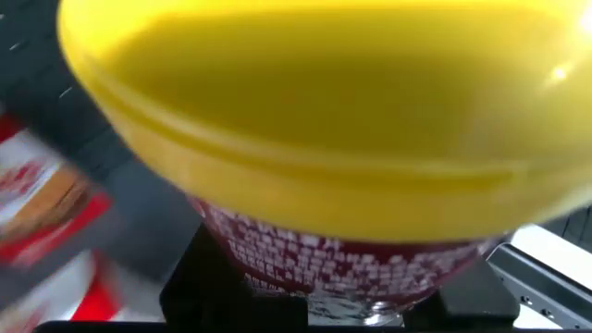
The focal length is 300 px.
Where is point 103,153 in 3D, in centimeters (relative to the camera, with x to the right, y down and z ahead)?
(-22.8, -2.1, 35.5)

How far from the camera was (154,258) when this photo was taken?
33.1 cm

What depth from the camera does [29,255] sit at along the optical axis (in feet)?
1.02

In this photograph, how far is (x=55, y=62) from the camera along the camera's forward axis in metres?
0.27

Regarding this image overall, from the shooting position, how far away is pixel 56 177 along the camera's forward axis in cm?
28.3

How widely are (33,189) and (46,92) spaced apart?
91 mm

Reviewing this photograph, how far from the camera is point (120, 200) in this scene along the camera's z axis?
35.9cm

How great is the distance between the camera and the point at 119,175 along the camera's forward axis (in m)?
0.37

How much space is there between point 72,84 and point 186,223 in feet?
0.59

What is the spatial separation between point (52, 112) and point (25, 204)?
0.09 metres

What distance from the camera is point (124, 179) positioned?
0.37 metres

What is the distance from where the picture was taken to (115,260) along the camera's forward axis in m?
0.33

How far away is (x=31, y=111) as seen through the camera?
0.918 feet

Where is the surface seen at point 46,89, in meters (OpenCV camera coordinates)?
(-0.231, -0.076, 0.278)

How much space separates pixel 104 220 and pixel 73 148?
87 millimetres

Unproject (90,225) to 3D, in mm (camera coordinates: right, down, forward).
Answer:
(-235, 62, 343)
